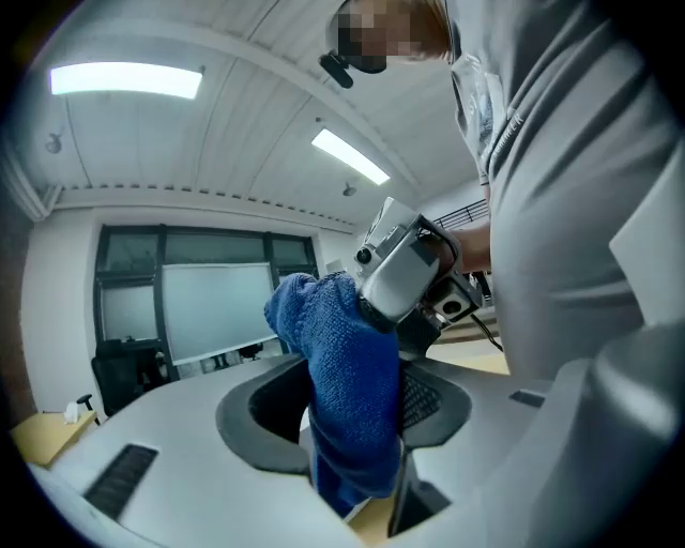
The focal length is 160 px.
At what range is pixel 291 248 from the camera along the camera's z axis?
3.35 metres

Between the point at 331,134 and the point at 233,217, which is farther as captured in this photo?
the point at 233,217

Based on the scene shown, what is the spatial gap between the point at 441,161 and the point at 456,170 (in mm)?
783

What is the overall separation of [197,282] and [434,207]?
199.59 inches

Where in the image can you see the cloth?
[348, 396]

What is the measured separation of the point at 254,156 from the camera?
1606mm

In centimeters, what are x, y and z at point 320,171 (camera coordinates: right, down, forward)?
(-37.9, -162.7, 231.7)

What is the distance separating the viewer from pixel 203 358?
64.70 inches

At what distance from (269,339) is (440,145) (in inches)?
177.69

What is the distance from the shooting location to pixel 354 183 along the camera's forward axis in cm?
290.6

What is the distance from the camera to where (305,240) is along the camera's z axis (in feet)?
11.96

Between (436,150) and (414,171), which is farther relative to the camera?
(414,171)

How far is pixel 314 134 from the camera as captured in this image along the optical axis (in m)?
1.58

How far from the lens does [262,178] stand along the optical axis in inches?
79.63

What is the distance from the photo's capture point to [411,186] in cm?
348.2

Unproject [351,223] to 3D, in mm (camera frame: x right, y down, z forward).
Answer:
(204, -1424, 4433)

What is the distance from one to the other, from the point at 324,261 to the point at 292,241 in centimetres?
98.7

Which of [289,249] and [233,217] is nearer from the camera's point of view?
[233,217]
